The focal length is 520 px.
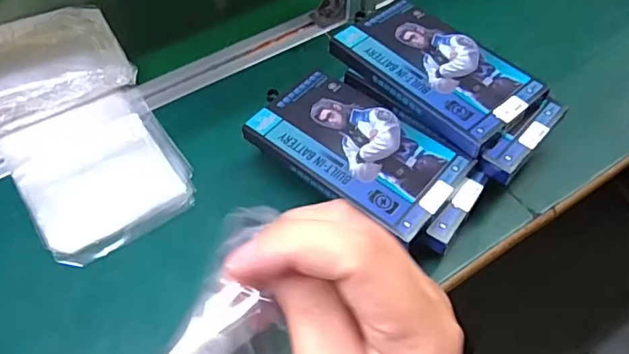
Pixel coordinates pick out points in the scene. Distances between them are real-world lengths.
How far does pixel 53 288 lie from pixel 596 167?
46.3 centimetres

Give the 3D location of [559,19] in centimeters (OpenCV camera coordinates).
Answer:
(28.7, -18.6, 62.5)

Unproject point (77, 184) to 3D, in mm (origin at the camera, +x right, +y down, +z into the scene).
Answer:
(-209, 7, 451)

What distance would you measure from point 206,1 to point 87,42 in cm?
42.9

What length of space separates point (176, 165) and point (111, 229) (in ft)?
0.257

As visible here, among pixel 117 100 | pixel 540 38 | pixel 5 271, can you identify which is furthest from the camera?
pixel 540 38

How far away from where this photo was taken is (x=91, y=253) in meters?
0.418

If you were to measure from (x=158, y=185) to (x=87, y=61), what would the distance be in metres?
0.154

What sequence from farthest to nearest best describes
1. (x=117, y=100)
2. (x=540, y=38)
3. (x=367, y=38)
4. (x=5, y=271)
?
(x=540, y=38) > (x=117, y=100) > (x=367, y=38) > (x=5, y=271)

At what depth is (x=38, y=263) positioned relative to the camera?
411 millimetres

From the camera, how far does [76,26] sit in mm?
531

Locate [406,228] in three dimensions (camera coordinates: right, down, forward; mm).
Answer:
(65, 36, 377)

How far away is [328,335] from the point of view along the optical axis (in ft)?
0.549

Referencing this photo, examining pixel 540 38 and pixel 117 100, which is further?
pixel 540 38

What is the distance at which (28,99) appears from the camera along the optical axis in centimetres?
47.1

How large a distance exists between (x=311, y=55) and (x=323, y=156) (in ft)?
0.625

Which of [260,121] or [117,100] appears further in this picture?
[117,100]

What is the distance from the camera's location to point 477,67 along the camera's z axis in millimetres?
448

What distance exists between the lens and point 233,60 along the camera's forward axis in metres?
0.563

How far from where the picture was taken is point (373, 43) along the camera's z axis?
46.0 centimetres

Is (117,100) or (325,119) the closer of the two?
(325,119)

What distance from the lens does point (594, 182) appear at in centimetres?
46.7

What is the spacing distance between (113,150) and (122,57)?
0.353ft
